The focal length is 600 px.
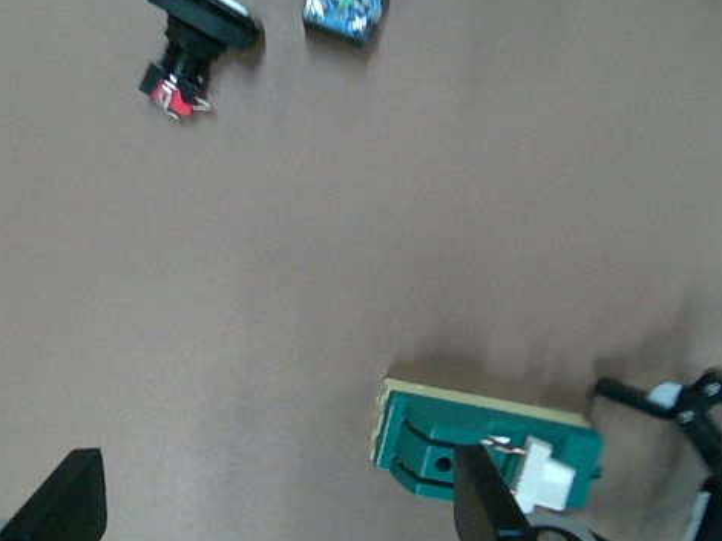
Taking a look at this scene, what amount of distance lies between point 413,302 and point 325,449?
3.99 inches

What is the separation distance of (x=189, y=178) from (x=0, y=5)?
12.8 centimetres

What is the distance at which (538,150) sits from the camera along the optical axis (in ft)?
1.06

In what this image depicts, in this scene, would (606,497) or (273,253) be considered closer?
(273,253)

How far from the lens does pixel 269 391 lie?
340 millimetres

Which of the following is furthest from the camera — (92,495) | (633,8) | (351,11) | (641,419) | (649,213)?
(641,419)

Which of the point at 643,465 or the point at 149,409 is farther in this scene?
the point at 643,465

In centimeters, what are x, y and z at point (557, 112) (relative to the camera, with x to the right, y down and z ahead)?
(10.4, -8.4, 31.9)

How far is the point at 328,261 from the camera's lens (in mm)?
326

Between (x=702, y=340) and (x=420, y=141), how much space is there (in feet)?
0.67

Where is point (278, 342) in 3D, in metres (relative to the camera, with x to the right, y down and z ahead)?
(-0.047, 0.040, 0.334)

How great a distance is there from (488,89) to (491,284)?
4.17 inches

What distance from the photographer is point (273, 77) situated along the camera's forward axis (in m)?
0.30

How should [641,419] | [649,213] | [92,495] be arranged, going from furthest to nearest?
[641,419], [649,213], [92,495]

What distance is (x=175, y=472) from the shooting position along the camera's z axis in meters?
0.35

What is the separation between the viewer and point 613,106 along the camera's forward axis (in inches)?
12.63

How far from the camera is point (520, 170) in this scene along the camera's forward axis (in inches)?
12.77

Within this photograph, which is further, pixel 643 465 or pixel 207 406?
pixel 643 465

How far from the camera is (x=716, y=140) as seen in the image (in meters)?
0.33

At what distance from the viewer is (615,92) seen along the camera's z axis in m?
0.32

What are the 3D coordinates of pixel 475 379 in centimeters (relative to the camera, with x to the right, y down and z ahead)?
(6.5, 6.2, 35.0)

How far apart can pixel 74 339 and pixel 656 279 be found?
0.33 metres
